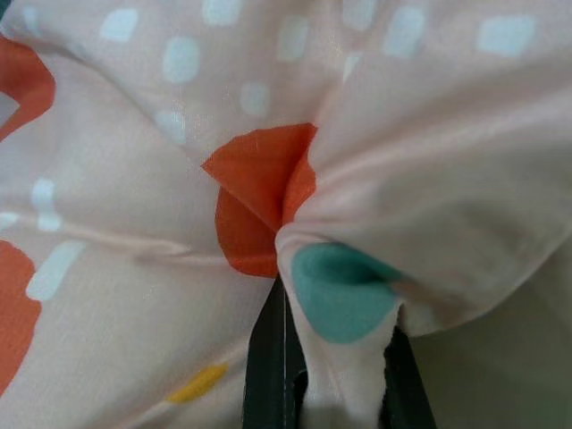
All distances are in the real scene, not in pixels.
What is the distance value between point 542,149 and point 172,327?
8.4 cm

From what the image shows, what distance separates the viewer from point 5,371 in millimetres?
80

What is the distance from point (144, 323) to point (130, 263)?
0.017 m

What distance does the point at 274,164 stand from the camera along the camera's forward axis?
0.275 feet

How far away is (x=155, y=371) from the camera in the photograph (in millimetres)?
79

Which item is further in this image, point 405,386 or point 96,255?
point 96,255

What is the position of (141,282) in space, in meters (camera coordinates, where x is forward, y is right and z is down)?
(0.089, -0.036, 0.018)

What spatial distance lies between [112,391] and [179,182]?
49 mm

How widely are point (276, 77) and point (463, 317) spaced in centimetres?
6.2

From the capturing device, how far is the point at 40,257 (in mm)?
89

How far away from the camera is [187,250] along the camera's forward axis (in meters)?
0.091

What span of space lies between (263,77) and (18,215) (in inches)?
2.90

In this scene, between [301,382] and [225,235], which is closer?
[301,382]

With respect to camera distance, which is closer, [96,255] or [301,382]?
[301,382]

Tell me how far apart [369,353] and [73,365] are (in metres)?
0.066

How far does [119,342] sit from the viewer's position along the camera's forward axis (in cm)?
8.2

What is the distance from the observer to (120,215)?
0.307 feet

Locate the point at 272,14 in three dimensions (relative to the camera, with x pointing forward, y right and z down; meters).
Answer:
(0.077, -0.003, -0.042)

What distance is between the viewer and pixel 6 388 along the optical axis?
0.079m

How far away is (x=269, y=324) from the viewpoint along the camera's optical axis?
6.6 cm

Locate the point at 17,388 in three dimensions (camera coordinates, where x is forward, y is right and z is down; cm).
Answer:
(7.9, -5.9, 3.9)
